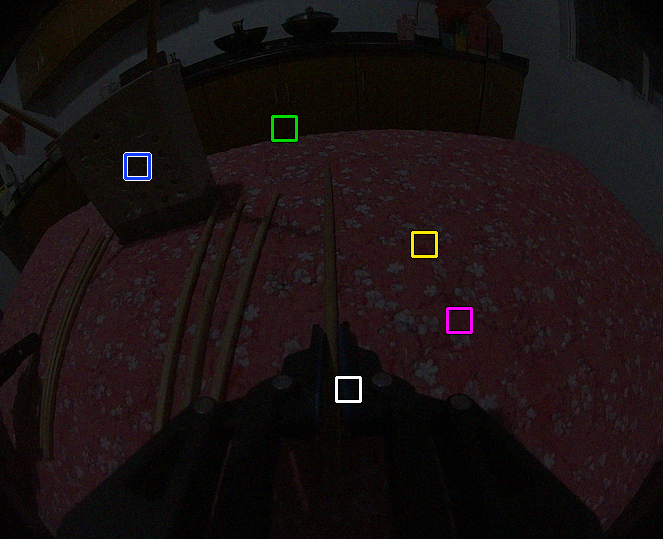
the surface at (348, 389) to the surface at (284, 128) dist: 1.369 metres
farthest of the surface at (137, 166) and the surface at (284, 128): The surface at (284, 128)
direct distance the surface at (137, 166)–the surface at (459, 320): 0.264 metres
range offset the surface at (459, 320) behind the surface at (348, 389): 0.054 metres
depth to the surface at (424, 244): 0.168 metres
